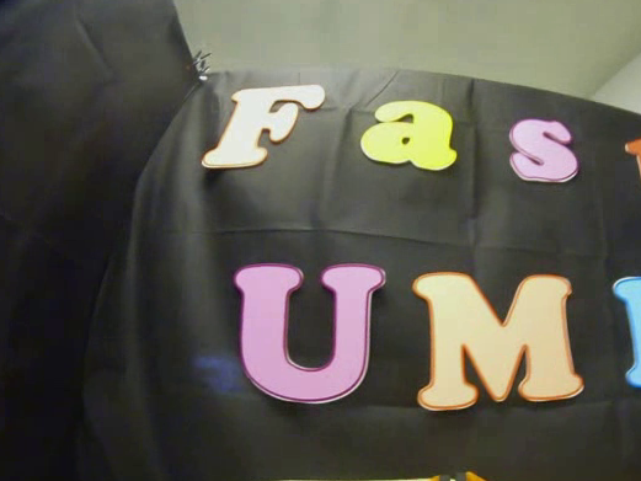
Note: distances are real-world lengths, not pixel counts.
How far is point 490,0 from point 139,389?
200.4 centimetres

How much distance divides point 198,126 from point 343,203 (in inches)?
19.37

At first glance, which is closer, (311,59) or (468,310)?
(468,310)

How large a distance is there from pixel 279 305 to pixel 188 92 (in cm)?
78.6

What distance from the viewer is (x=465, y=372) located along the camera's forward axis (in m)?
0.631

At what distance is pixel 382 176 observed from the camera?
0.831 m

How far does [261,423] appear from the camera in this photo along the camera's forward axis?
2.115 feet

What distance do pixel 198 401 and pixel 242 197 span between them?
1.550 feet

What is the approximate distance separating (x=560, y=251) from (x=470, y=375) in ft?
1.182

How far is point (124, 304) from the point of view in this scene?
0.779m

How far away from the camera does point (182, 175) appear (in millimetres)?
900

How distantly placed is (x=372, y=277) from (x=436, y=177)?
11.48 inches

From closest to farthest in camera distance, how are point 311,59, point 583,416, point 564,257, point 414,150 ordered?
point 583,416 → point 564,257 → point 414,150 → point 311,59

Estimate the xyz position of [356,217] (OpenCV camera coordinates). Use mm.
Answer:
(70, -53, 790)

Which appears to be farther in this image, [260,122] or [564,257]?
[260,122]

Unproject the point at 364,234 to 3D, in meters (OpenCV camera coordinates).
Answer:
(0.086, -0.014, 0.771)

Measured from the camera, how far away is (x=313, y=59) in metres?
1.961

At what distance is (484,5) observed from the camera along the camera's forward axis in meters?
1.407

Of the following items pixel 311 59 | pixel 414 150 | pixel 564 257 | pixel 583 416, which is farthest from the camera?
pixel 311 59

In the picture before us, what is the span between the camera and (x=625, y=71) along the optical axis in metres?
1.368

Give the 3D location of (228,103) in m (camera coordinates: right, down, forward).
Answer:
(-0.278, -0.421, 1.012)

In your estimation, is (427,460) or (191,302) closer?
(427,460)

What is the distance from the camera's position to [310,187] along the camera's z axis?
83.5 cm
